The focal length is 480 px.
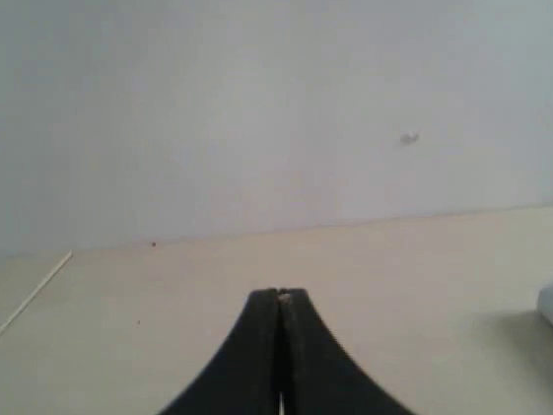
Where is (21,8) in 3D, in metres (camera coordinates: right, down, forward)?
(-0.315, -0.246, 0.597)

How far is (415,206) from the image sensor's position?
704 millimetres

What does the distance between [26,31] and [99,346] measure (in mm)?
400

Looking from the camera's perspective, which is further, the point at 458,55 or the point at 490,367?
the point at 458,55

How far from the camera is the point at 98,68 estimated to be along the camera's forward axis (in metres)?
0.626

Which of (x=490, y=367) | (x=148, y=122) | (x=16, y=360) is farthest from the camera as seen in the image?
(x=148, y=122)

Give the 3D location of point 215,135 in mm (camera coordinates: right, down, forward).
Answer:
(-84, -99, 662)

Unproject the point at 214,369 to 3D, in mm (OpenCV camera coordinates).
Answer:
(-10, 27, 82)

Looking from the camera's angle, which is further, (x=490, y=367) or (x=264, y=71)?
(x=264, y=71)

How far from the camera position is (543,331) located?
0.452 m

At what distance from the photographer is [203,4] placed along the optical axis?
0.594 metres

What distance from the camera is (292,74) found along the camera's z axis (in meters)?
0.628

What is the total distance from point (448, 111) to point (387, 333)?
32.6cm

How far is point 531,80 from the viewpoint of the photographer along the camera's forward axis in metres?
0.629

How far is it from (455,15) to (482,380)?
1.402 ft

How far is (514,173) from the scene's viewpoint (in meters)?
0.682

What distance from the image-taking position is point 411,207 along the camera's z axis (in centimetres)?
70.5

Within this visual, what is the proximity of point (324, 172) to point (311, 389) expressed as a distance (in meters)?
0.617

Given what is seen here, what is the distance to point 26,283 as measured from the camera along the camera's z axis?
0.681 meters

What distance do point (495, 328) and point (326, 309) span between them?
6.46 inches

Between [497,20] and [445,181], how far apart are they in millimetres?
216

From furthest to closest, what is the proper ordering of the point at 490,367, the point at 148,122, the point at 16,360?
1. the point at 148,122
2. the point at 16,360
3. the point at 490,367

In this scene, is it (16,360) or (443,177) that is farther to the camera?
(443,177)
